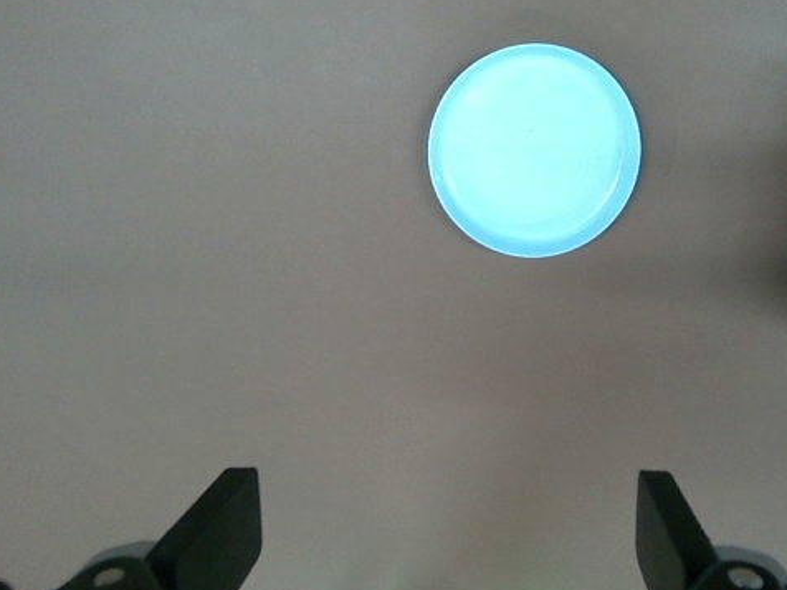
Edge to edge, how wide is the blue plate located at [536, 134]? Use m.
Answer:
~0.185 m
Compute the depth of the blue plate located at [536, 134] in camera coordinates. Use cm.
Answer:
~56.7 cm
